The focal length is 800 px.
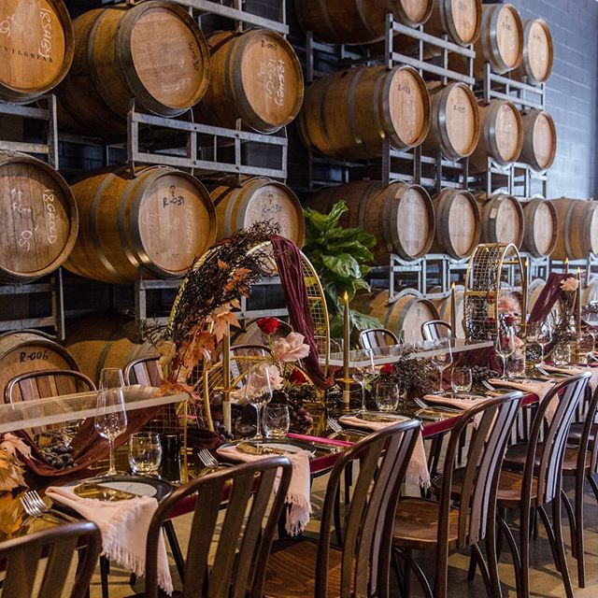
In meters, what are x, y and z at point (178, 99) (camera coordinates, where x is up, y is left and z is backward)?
(1.12, 0.67, -4.50)

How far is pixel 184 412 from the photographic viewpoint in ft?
8.07

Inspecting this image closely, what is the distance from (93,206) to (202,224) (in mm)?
633

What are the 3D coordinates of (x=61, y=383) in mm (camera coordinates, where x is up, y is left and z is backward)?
(-399, 1121, -3787)

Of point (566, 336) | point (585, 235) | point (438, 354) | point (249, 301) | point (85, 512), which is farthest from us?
point (585, 235)

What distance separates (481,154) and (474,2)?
1.37m

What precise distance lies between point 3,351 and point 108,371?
69.0 inches

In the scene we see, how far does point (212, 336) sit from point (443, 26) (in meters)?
5.26

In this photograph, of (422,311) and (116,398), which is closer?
(116,398)

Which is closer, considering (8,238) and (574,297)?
(8,238)

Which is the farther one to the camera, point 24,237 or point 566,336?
point 566,336

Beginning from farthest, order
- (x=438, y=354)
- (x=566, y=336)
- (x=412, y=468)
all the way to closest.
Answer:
1. (x=566, y=336)
2. (x=438, y=354)
3. (x=412, y=468)

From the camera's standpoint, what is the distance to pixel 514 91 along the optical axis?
873cm

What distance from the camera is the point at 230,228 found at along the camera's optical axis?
4.90 m

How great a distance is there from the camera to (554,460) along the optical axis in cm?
313

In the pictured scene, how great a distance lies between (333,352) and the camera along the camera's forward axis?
3705 millimetres

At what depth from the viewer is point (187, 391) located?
2.45m

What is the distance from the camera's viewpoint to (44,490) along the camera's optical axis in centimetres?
203

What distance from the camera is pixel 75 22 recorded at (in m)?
4.44

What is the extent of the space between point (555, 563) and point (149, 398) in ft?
6.27

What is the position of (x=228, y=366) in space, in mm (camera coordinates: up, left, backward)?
(-220, 229, -2611)

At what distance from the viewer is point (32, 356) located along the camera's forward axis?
3881 millimetres

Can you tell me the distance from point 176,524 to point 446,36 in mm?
4851
